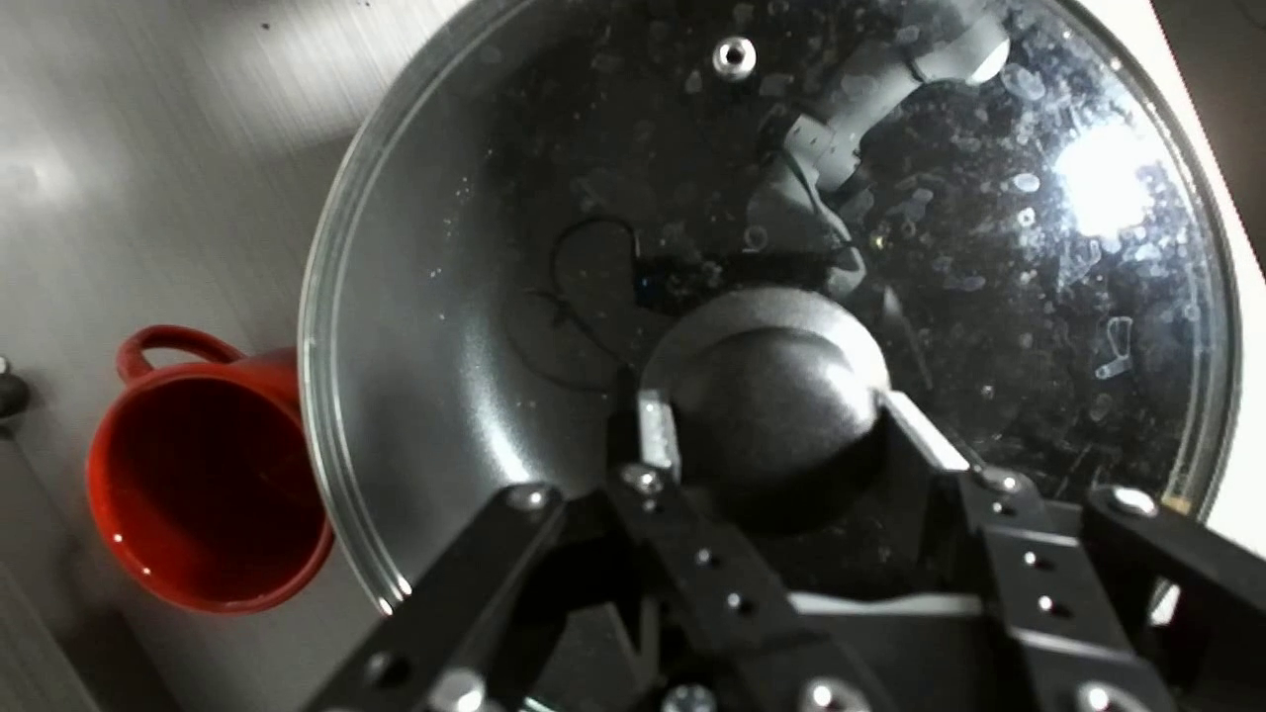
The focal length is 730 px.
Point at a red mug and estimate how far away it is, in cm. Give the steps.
Pixel: (213, 485)
Edges: (170, 326), (230, 614)
Size in the image = √((230 − 170)² + (614 − 326)²) = 294 px
Real size ≈ 11.8 cm
Distance = focal length × real size ÷ size in the image = 730 × 11.8 ÷ 294 = 29.3 cm
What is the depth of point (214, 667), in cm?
36.2
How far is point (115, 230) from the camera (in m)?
0.33
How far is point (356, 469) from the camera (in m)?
0.20
